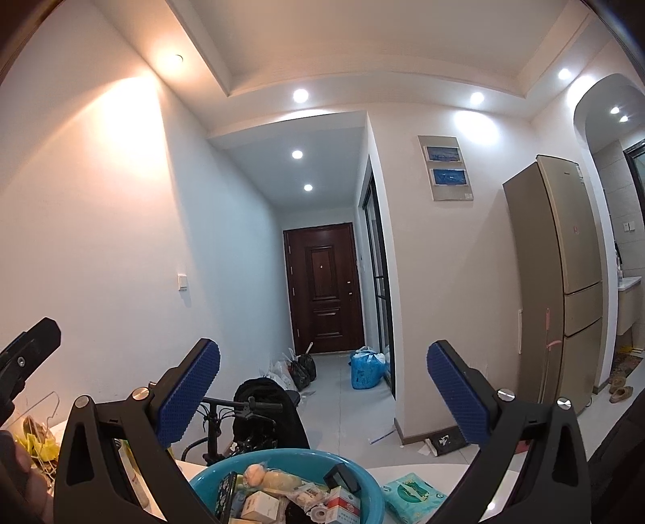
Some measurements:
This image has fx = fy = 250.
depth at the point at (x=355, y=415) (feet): 6
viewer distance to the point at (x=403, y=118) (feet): 5
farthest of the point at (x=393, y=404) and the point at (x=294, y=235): point at (x=294, y=235)
